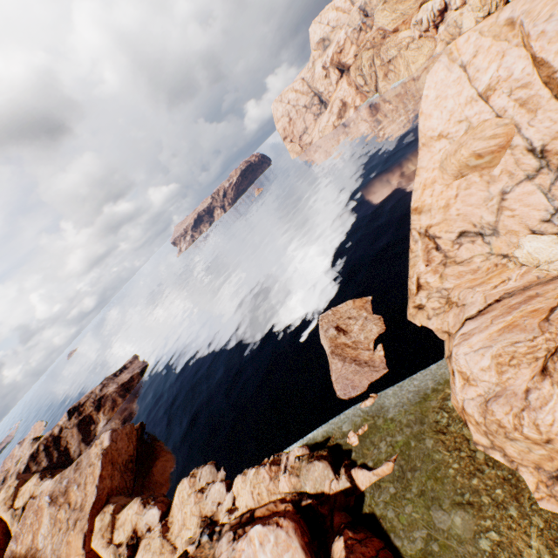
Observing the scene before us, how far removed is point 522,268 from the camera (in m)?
21.6

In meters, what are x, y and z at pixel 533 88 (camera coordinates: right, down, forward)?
(16.44, -12.32, 18.05)

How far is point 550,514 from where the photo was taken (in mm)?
13852

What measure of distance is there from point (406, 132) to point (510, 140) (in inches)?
2234

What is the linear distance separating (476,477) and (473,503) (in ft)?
4.83

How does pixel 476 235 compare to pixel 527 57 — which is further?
pixel 476 235

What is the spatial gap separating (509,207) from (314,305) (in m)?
29.2

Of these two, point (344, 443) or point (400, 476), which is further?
point (344, 443)

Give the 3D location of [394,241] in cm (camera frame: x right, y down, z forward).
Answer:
(1796, -576, 4338)

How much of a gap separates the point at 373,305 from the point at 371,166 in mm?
46953

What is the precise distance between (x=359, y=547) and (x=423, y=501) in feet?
16.2

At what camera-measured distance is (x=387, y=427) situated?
79.4 ft

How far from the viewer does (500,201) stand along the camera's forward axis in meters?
23.1

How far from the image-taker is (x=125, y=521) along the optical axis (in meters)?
36.7

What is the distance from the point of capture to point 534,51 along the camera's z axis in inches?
650

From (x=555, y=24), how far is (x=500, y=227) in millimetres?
13315

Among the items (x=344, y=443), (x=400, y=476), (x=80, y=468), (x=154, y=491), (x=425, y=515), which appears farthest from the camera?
(x=80, y=468)

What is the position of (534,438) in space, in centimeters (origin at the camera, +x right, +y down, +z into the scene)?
(1304, 818, 1427)

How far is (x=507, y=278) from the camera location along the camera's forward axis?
2214 centimetres

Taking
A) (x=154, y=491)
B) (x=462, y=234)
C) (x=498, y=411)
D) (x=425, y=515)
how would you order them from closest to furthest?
(x=498, y=411) → (x=425, y=515) → (x=462, y=234) → (x=154, y=491)

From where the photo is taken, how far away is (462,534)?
50.8 feet

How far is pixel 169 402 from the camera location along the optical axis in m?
59.6

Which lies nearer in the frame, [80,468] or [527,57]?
[527,57]
